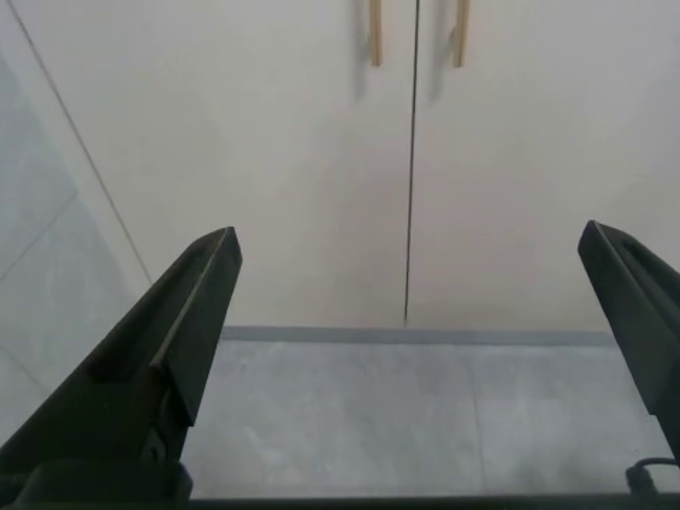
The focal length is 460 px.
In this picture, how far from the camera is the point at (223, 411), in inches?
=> Estimated at 28.2 in.
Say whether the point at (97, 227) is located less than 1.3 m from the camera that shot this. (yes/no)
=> Yes.
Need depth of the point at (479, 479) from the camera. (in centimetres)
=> 61.4 cm from the camera.
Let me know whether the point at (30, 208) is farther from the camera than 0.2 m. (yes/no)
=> Yes.
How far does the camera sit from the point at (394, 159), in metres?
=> Approximately 0.488 m.
